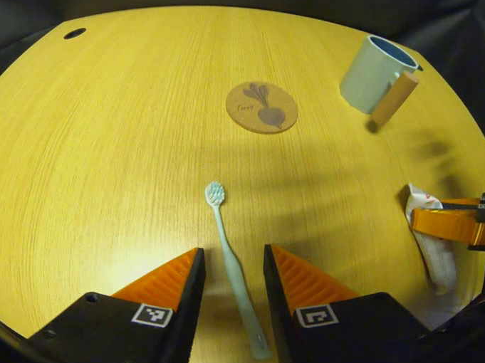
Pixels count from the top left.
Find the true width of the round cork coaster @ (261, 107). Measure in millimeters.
84mm

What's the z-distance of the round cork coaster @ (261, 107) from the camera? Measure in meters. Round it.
0.25m

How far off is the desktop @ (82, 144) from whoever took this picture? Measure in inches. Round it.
8in

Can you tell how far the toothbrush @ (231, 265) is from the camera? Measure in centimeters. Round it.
15cm

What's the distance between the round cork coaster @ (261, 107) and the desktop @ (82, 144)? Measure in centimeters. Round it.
20cm

